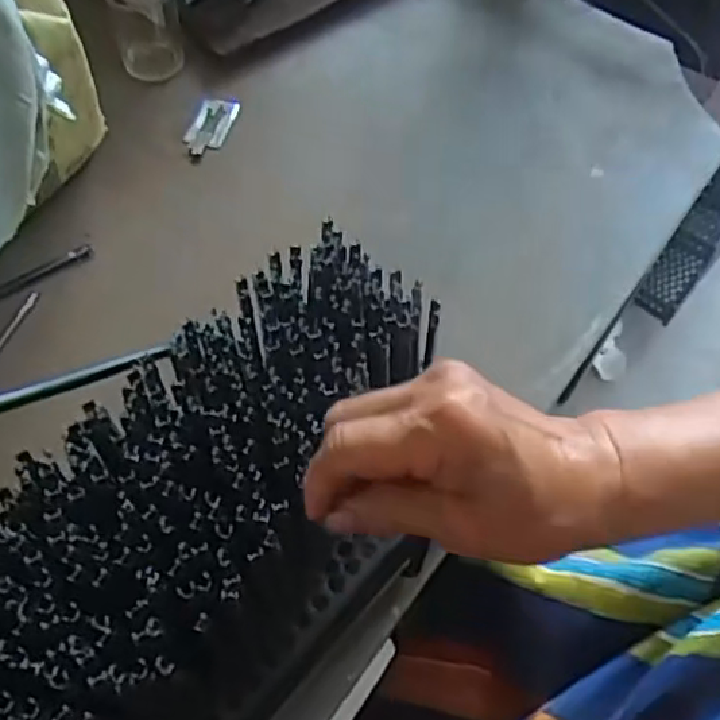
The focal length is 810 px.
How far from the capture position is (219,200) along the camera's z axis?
0.627m

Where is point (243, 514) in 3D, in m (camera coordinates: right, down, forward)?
(-0.048, 0.064, 0.335)

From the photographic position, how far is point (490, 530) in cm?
29.8

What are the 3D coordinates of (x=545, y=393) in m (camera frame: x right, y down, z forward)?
(0.124, 0.022, 0.547)

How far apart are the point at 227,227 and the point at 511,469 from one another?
38.2cm

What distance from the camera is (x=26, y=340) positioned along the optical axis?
0.562m

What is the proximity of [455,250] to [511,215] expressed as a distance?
0.199ft

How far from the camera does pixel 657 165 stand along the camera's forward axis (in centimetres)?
66.4

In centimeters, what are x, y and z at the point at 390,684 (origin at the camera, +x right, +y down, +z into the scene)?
(2.1, 22.7, 57.2)

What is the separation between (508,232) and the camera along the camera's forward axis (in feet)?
2.034

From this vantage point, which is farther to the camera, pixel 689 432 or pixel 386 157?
pixel 386 157

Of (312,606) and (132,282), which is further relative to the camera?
(132,282)

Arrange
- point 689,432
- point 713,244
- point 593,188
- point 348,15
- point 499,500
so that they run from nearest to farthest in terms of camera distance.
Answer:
point 499,500 → point 689,432 → point 593,188 → point 348,15 → point 713,244

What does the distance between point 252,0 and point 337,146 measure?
0.650ft

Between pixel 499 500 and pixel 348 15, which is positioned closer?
pixel 499 500

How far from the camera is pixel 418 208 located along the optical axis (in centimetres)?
62.0

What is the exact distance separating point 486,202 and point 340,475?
38.0cm

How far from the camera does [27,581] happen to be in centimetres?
31.5

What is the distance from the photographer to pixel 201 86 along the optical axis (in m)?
0.692

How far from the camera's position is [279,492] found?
1.123ft

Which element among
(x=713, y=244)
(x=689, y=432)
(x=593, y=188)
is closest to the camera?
(x=689, y=432)

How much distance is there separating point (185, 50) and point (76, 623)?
0.546m

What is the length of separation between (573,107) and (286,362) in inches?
16.79
